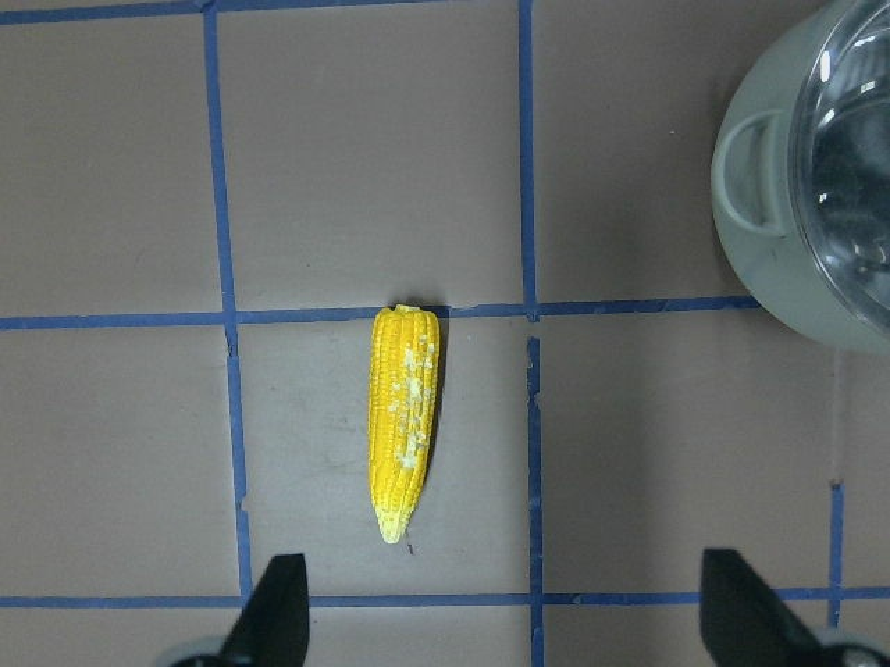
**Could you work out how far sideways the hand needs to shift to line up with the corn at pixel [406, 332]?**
Left 1.8 in

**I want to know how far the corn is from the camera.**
18.2 in

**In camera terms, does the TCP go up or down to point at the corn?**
Up

